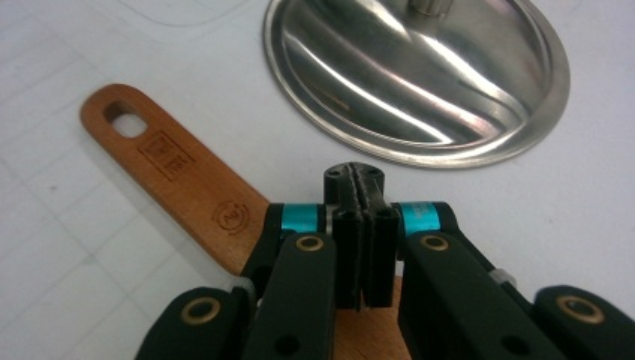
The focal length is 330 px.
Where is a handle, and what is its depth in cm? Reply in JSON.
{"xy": [205, 197], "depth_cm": 10.8}
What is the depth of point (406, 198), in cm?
12.2
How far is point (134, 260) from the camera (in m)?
0.10
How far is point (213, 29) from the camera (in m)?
0.15
